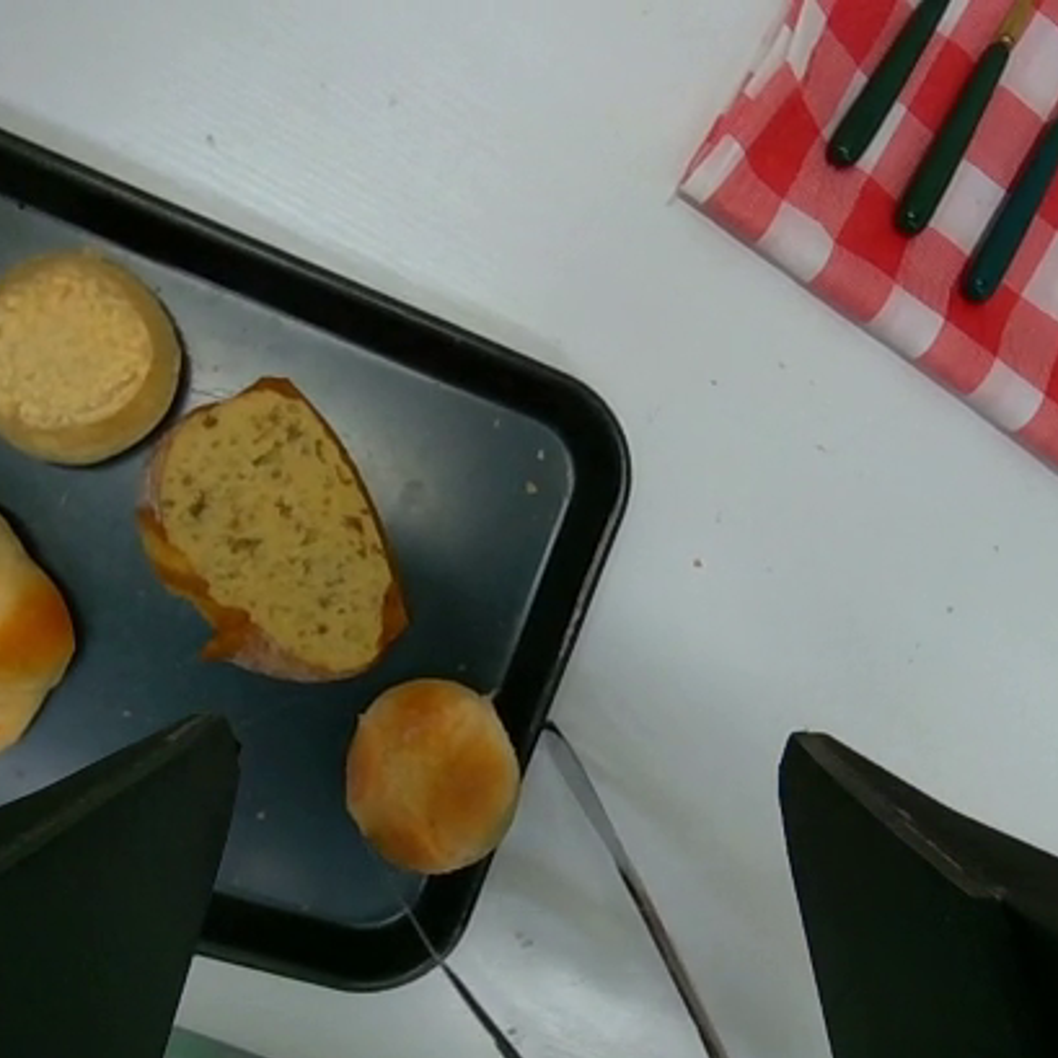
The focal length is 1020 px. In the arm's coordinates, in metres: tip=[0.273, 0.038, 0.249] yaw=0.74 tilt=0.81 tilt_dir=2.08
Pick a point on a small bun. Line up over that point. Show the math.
Small bun: at (430, 756)
Where the gripper would land: (381, 619)
Error right in the image ≈ 0.014 m
Error up in the image ≈ -0.045 m
Image right, in the arm's axes = (cos(yaw), sin(yaw)) = (cos(0.74), sin(0.74)) = (0.738, 0.674)
Image up, in the arm's axes = (-sin(yaw), cos(yaw)) = (-0.674, 0.738)
Move = error right * image right + error up * image up = 0.014 * (0.738, 0.674) + (-0.045) * (-0.674, 0.738) = (0.041, -0.024) m
Target = tip + move = (0.273, 0.038) + (0.041, -0.024) = (0.314, 0.014) m
Distance to move = sqrt(0.041^2 + (-0.024)^2) = 0.048 m
Lined up to begin with (within 0.02 m)? 0.048 >= 0.02, so no
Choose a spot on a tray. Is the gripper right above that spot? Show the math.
Tray: at (495, 464)
Where the gripper would land: (381, 619)
Error right in the image ≈ 0.044 m
Error up in the image ≈ 0.056 m
Image right, in the arm's axes = (cos(yaw), sin(yaw)) = (cos(0.74), sin(0.74)) = (0.738, 0.674)
Image up, in the arm's axes = (-sin(yaw), cos(yaw)) = (-0.674, 0.738)
Move = error right * image right + error up * image up = 0.044 * (0.738, 0.674) + 0.056 * (-0.674, 0.738) = (-0.005, 0.071) m
Target = tip + move = (0.273, 0.038) + (-0.005, 0.071) = (0.268, 0.109) m
Distance to move = sqrt((-0.005)^2 + 0.071^2) = 0.071 m
Lined up (within 0.02 m)? 0.071 >= 0.02, so no
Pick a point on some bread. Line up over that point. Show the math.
Bread: at (68, 355)
Where the gripper would land: (381, 619)
Error right in the image ≈ -0.098 m
Error up in the image ≈ 0.084 m
Image right, in the arm's axes = (cos(yaw), sin(yaw)) = (cos(0.74), sin(0.74)) = (0.738, 0.674)
Image up, in the arm's axes = (-sin(yaw), cos(yaw)) = (-0.674, 0.738)
Move = error right * image right + error up * image up = -0.098 * (0.738, 0.674) + 0.084 * (-0.674, 0.738) = (-0.129, -0.004) m
Target = tip + move = (0.273, 0.038) + (-0.129, -0.004) = (0.144, 0.034) m
Distance to move = sqrt((-0.129)^2 + (-0.004)^2) = 0.129 m
Lined up to begin with (within 0.02 m)? 0.129 >= 0.02, so no
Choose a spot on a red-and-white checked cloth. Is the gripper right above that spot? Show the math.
Red-and-white checked cloth: at (1051, 360)
Where the gripper would land: (381, 619)
Error right in the image ≈ 0.276 m
Error up in the image ≈ 0.104 m
Image right, in the arm's axes = (cos(yaw), sin(yaw)) = (cos(0.74), sin(0.74)) = (0.738, 0.674)
Image up, in the arm's axes = (-sin(yaw), cos(yaw)) = (-0.674, 0.738)
Move = error right * image right + error up * image up = 0.276 * (0.738, 0.674) + 0.104 * (-0.674, 0.738) = (0.134, 0.263) m
Target = tip + move = (0.273, 0.038) + (0.134, 0.263) = (0.407, 0.301) m
Distance to move = sqrt(0.134^2 + 0.263^2) = 0.295 m
Lined up (within 0.02 m)? 0.295 >= 0.02, so no
